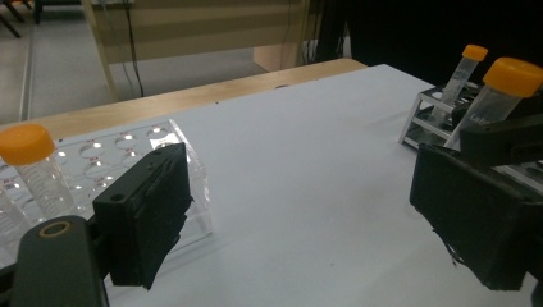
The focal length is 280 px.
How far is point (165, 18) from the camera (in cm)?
134.6
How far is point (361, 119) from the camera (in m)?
0.410
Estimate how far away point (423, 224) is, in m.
0.265
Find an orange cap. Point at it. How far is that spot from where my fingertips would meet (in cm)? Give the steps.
Where the fingertips would meet: at (294, 171), depth ≈ 11.4 cm
Orange cap: at (27, 145), depth ≈ 13.1 cm
Ahead = object depth - fingertip depth = 13.1 - 11.4 = 1.7 cm
Right of the fingertips ≈ -12.5 cm
Down from the fingertips ≈ -1.1 cm
Straight-line distance = sqrt(ahead^2 + right^2 + down^2) = sqrt(1.7^2 + (-12.5)^2 + (-1.1)^2) = 12.7 cm
